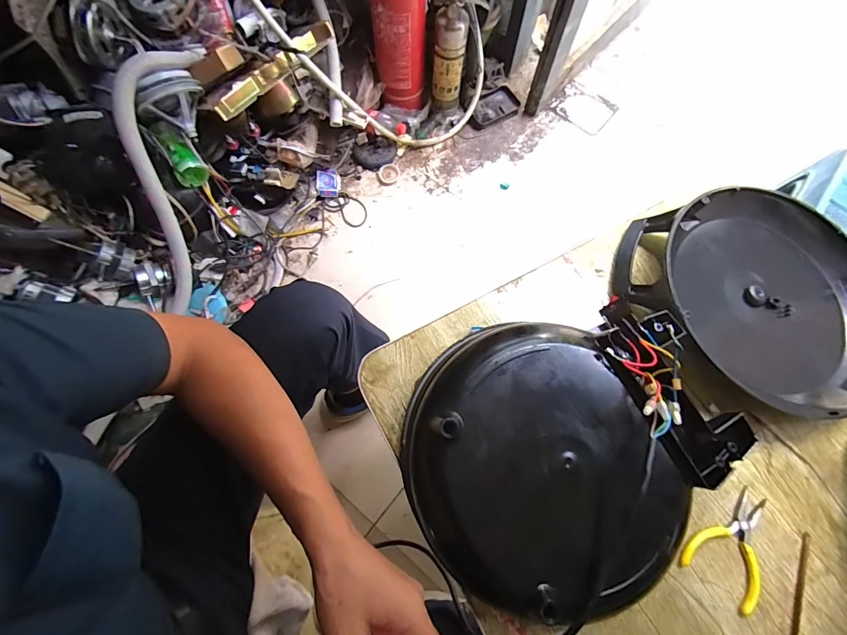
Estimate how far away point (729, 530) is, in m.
0.42
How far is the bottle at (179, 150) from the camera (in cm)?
86.5
